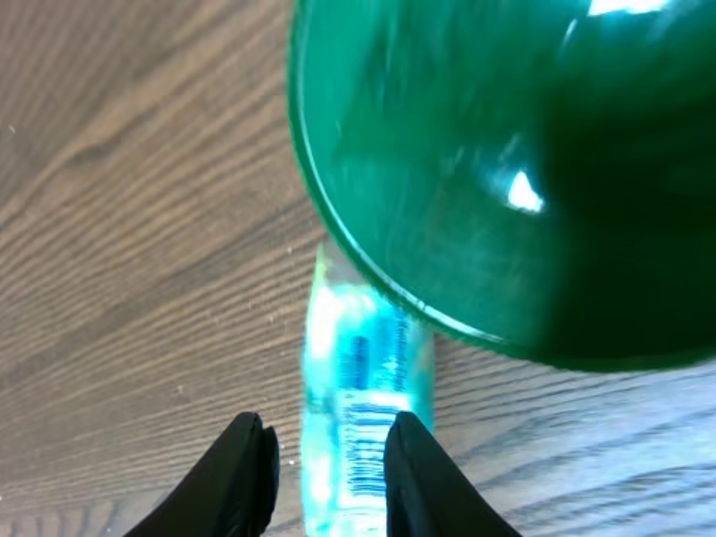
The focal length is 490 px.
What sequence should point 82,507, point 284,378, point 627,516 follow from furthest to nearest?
point 82,507 > point 284,378 > point 627,516

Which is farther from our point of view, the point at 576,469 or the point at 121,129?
the point at 121,129

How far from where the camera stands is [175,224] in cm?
18.6

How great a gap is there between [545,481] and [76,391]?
224mm

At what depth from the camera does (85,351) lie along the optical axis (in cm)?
23.1

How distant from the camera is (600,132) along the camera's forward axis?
0.401 ft

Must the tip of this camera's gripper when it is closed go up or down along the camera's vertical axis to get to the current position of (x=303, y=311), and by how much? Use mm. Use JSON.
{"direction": "up", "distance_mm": 19}

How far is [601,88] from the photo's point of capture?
0.393ft

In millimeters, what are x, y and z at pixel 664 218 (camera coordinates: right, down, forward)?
(72, -12, 121)

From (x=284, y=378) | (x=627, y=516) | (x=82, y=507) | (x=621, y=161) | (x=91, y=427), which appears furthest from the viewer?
(x=82, y=507)

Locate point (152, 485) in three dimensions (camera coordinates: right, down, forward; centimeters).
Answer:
(-10.3, 10.9, 23.4)

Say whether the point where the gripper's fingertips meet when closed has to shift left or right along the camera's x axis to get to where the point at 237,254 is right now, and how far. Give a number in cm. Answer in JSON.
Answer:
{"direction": "left", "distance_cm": 3.5}

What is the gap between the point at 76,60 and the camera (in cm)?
18.7

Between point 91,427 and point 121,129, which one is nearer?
point 121,129

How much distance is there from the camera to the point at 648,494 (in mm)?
139

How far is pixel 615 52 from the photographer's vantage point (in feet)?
0.384

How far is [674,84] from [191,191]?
149 millimetres

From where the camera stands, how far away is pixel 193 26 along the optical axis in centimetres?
16.1

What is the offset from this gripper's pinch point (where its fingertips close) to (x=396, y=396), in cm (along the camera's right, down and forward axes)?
(2.0, 0.0, 3.4)

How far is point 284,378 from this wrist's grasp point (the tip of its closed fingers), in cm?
8.9

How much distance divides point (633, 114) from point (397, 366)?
0.083m

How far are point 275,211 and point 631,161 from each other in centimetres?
10.4

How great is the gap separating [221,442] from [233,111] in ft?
0.395

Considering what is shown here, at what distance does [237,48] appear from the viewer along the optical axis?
0.156 metres

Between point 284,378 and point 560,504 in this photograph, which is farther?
point 284,378

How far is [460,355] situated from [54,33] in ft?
0.668

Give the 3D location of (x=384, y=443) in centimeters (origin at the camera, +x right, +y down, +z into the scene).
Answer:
(0.6, 4.5, 12.5)
